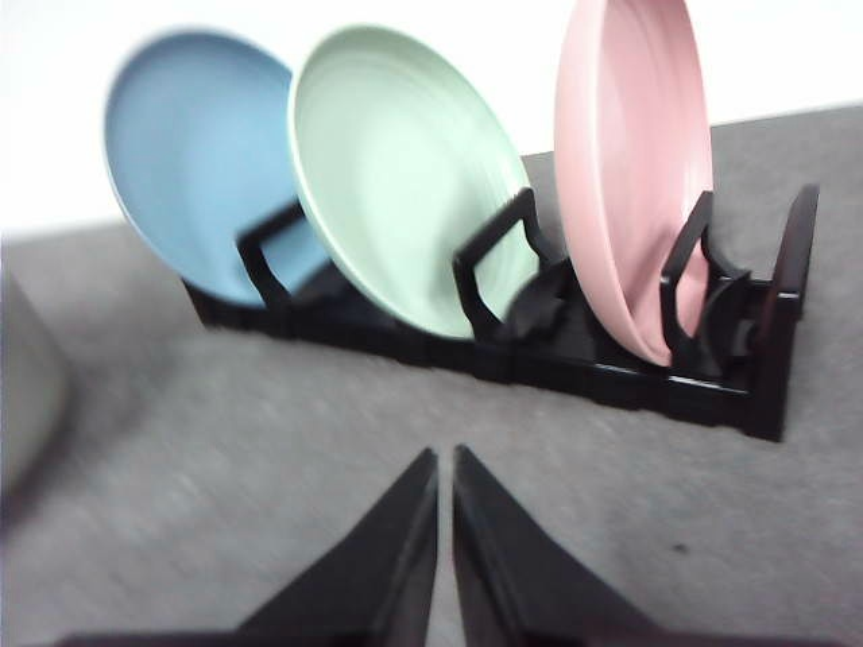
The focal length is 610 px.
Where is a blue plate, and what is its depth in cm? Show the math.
Pixel: (190, 150)
Edges: (200, 31), (200, 287)
Apparent size = 287 - 31 = 256 px
Actual size ≈ 18.7 cm
Distance = focal length × actual size / apparent size = 610 × 18.7 / 256 = 44.6 cm
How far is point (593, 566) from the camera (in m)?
0.25
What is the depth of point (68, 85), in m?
0.69
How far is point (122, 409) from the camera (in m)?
0.40
